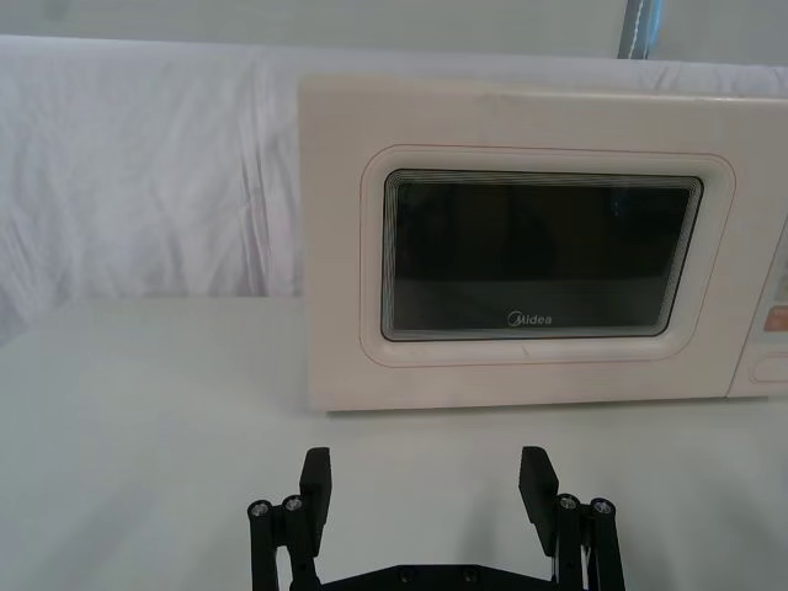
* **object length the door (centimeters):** 23
